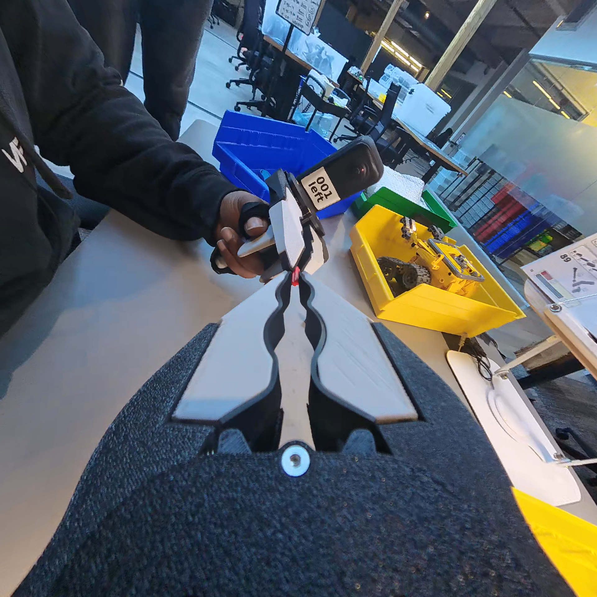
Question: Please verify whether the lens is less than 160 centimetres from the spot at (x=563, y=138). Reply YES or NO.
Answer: NO

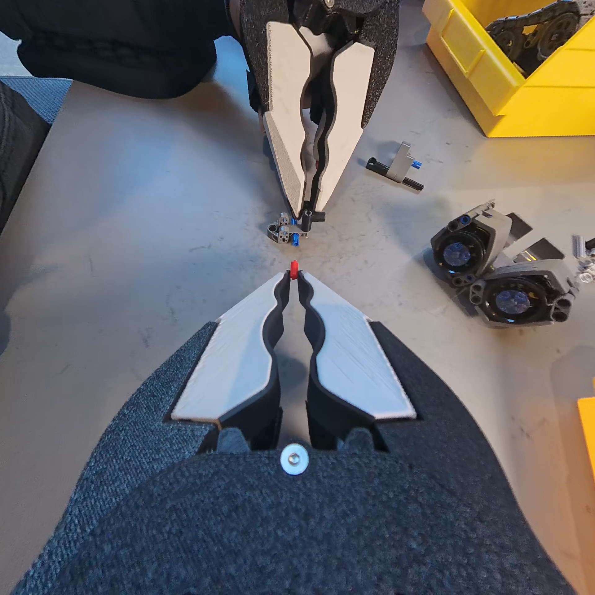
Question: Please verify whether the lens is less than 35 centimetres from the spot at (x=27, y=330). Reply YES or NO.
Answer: YES

